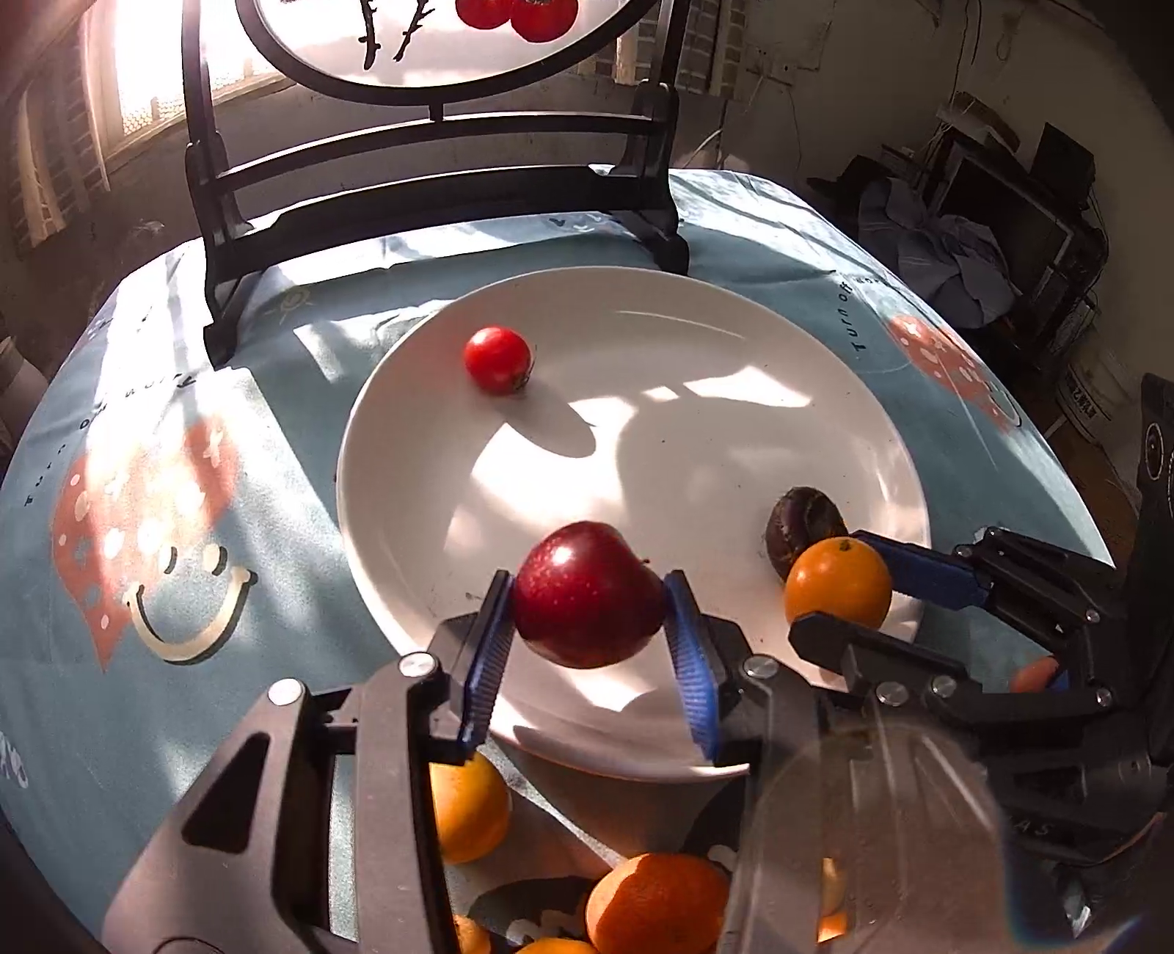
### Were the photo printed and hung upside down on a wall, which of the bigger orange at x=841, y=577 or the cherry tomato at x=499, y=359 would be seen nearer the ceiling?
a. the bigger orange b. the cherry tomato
a

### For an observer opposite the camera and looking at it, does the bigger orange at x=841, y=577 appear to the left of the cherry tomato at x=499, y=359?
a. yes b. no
a

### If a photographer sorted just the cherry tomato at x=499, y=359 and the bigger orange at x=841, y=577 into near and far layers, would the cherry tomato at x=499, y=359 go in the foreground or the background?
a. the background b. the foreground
a

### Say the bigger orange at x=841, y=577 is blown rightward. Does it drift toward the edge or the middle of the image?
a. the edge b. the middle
a

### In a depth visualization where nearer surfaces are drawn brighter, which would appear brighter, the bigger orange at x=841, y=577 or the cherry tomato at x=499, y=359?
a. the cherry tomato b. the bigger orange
b

